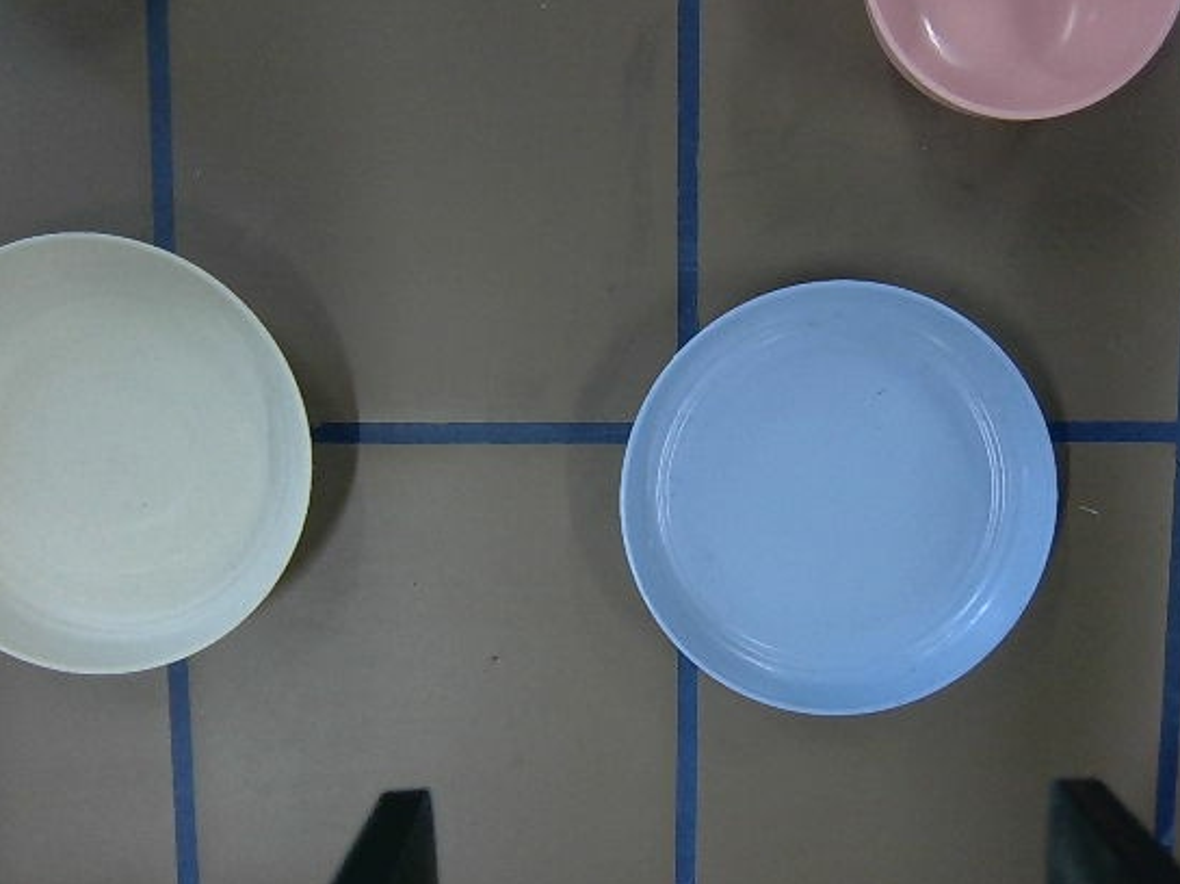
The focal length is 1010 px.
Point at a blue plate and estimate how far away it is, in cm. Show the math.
Location: (838, 495)
Endpoints: (620, 498), (1057, 498)
Apparent size = 1057 - 620 = 437 px
True size ~ 20.4 cm
Depth = focal length * true size / apparent size = 1010 * 20.4 / 437 = 47.1 cm
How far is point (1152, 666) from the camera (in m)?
0.497
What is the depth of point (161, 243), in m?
0.474
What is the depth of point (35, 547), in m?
0.479
